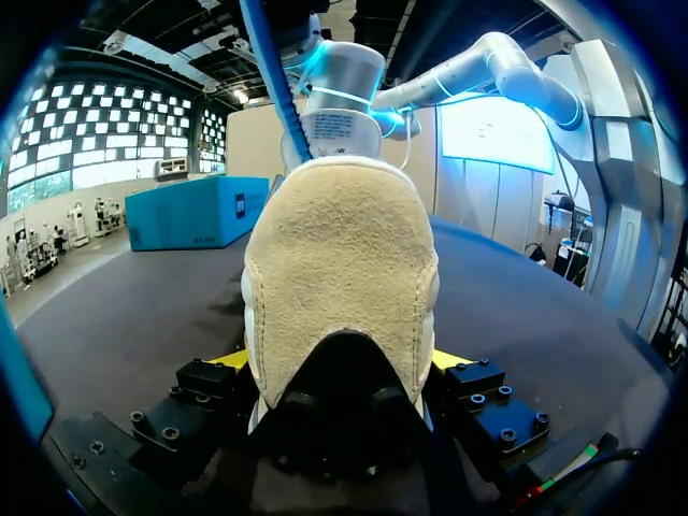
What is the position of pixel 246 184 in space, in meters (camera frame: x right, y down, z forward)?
(-0.234, -0.194, 0.500)

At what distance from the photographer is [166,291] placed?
8.93 inches

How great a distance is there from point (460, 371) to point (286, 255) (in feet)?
0.26

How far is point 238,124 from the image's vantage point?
218.8 cm

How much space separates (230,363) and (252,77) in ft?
21.86

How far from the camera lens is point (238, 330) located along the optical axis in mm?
175

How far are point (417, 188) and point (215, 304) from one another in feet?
7.23

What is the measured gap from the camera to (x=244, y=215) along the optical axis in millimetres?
499

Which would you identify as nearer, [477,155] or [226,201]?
[226,201]

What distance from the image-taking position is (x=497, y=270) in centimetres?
31.1

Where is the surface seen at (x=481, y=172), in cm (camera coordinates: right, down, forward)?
(146.4, -95.7, 193.2)

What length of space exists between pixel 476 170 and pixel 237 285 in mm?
2481

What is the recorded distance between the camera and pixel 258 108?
2116 millimetres

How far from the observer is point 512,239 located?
2.12 m

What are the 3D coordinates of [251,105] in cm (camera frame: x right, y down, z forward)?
(-251.9, -436.2, 481.9)

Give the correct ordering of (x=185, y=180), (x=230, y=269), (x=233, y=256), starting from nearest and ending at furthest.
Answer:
(x=230, y=269) < (x=233, y=256) < (x=185, y=180)

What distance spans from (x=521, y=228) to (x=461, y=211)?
0.90 m

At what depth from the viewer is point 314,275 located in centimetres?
7.1

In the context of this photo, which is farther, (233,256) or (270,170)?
(270,170)

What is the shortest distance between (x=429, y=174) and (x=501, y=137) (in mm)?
839

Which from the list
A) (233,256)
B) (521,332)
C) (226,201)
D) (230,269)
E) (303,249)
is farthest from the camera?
(226,201)

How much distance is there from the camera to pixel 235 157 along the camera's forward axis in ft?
7.67

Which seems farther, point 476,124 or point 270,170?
point 270,170
